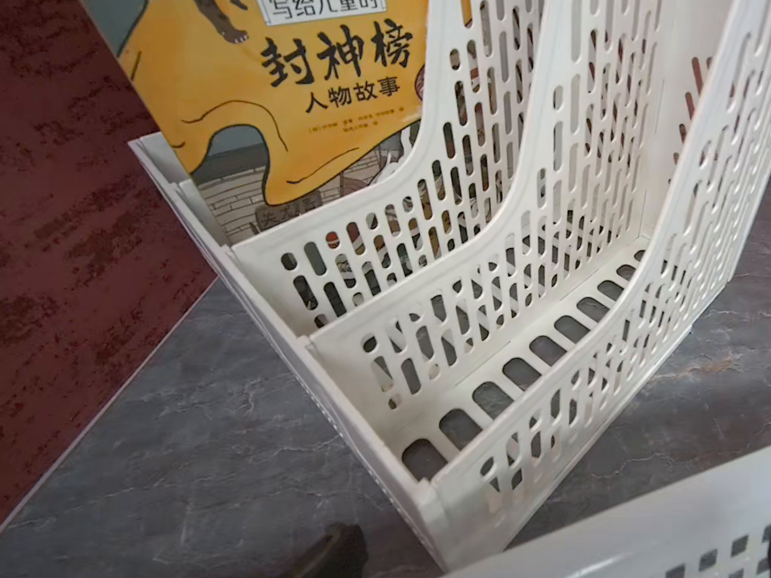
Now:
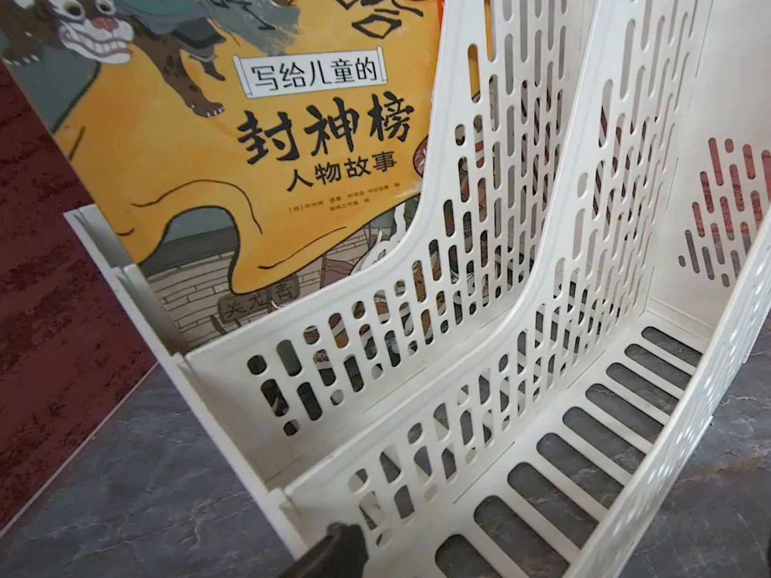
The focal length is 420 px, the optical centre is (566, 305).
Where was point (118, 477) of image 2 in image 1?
[188, 360]
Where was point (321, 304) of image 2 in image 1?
[339, 212]
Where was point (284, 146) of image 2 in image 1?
[301, 70]
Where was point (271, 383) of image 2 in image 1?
[301, 279]
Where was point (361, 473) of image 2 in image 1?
[372, 340]
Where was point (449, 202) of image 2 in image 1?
[448, 124]
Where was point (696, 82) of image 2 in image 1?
[677, 0]
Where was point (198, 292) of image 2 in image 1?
[239, 201]
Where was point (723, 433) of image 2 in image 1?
[701, 340]
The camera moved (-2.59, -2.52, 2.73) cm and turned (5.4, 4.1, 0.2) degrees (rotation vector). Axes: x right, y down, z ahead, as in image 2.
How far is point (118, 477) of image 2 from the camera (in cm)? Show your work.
Same point in image 1: (188, 360)
Lens distortion: small, but non-square pixels can throw off triangulation
Depth by eye ≈ 21.3 cm
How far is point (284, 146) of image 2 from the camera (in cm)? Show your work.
Same point in image 1: (301, 70)
Lens distortion: small, but non-square pixels can throw off triangulation
Depth by eye ≈ 18.3 cm
